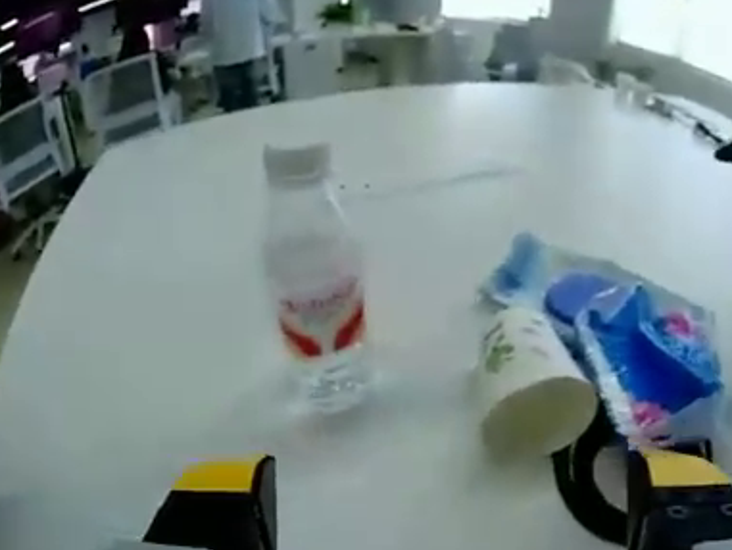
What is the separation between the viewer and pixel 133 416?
26.7 cm

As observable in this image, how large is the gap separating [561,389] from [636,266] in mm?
267

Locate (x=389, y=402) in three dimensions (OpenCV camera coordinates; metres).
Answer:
(0.014, 0.087, 0.270)

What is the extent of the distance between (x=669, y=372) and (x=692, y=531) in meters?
0.203

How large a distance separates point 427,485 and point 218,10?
8.889ft

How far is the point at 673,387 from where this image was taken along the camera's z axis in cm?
19.9

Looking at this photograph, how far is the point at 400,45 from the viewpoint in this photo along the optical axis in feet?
10.135

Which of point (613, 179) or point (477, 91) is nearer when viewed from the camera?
point (613, 179)

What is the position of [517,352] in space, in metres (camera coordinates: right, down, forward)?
(0.086, 0.045, 0.218)

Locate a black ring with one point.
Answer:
[586,489]

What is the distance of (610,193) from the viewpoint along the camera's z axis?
0.507 m

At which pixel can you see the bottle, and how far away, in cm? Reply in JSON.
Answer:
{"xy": [314, 293], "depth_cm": 19.7}

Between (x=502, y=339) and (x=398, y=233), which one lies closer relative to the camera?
(x=502, y=339)

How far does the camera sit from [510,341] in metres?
0.231

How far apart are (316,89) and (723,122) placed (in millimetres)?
2627

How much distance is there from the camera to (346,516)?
0.677 feet

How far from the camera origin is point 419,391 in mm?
275

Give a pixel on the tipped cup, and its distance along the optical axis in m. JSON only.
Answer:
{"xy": [533, 379], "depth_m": 0.193}

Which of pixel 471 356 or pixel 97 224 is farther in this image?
pixel 97 224

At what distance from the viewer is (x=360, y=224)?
0.460 metres
